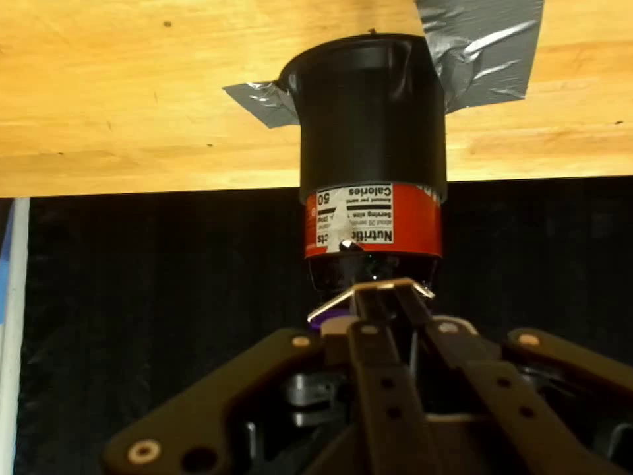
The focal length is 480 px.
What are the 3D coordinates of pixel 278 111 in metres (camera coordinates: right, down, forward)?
(-0.026, -0.084, 0.322)

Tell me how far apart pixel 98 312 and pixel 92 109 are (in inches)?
22.24

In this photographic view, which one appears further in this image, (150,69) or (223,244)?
(223,244)

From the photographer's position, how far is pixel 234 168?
0.464 meters

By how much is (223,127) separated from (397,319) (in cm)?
24.7

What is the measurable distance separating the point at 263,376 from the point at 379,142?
16.2 centimetres

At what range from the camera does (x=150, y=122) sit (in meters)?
0.343

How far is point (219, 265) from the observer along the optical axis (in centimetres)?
75.9

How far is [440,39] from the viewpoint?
233mm

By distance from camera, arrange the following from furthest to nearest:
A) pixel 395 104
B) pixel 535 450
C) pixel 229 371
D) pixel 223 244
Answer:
pixel 223 244 → pixel 395 104 → pixel 229 371 → pixel 535 450

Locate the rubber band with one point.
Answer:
[386, 284]

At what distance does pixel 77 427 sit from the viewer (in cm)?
78.0

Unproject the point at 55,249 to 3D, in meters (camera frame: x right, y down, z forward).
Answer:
(-0.463, 0.022, 0.835)

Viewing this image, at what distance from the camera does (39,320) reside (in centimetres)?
82.1

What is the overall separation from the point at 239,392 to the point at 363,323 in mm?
42

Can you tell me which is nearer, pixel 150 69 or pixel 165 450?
pixel 165 450

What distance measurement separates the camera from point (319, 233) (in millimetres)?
252

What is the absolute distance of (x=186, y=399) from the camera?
9.6 cm
